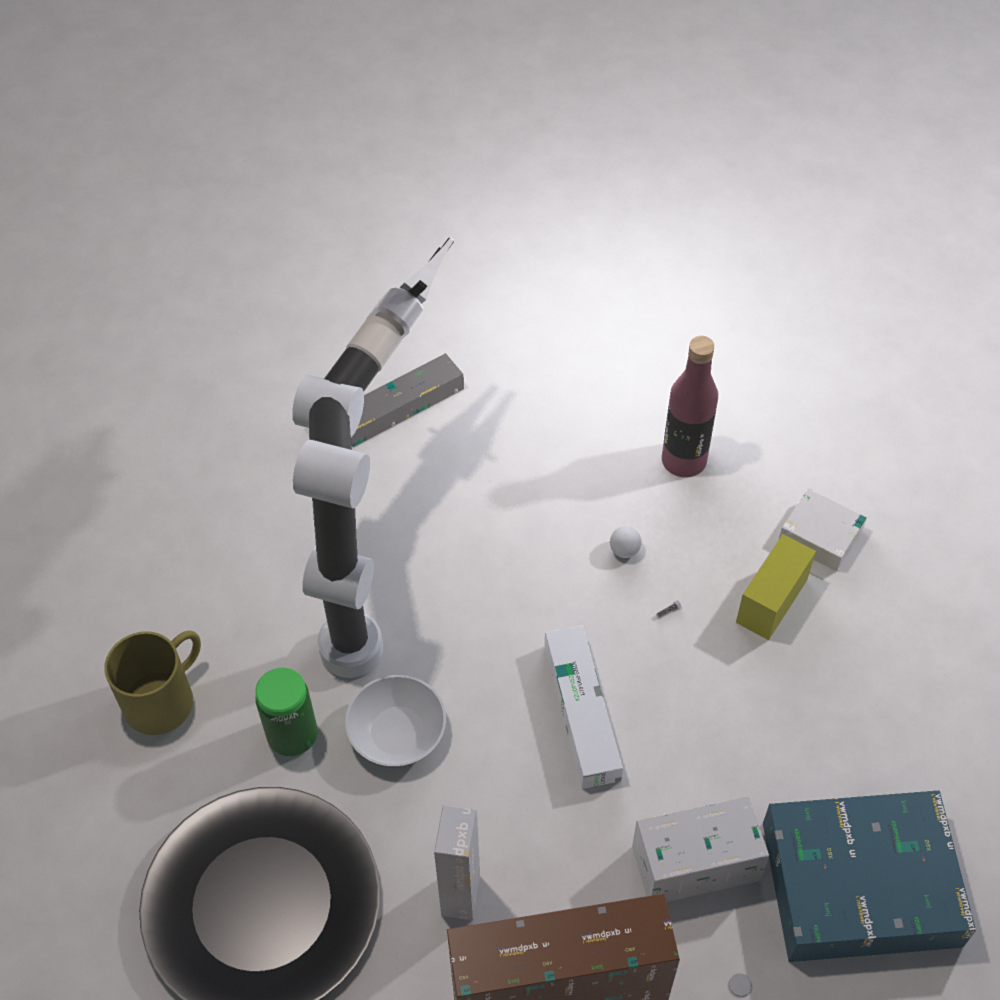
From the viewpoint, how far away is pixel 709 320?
215.4 cm

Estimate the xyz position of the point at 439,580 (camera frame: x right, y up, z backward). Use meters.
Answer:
(-0.075, -0.100, -1.917)

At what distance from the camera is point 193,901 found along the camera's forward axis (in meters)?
1.683

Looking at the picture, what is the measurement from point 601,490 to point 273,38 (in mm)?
1027

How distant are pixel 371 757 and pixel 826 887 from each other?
1.714 feet

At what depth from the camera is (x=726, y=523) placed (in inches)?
77.25

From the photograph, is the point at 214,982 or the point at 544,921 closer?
the point at 544,921

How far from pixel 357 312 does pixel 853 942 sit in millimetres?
1081

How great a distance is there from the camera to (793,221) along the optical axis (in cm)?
226.1

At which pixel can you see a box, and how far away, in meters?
[408, 396], 2.039 meters

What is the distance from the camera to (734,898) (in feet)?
5.528

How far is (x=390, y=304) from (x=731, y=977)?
0.824 metres

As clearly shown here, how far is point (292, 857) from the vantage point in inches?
67.36

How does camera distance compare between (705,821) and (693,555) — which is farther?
(693,555)

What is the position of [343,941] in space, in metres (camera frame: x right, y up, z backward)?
(-0.168, -0.474, -1.649)

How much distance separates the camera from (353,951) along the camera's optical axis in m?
1.639

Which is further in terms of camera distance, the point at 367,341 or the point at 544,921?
the point at 367,341

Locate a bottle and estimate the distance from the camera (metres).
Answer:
(691, 413), 1.891 metres

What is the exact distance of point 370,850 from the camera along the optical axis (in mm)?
1701
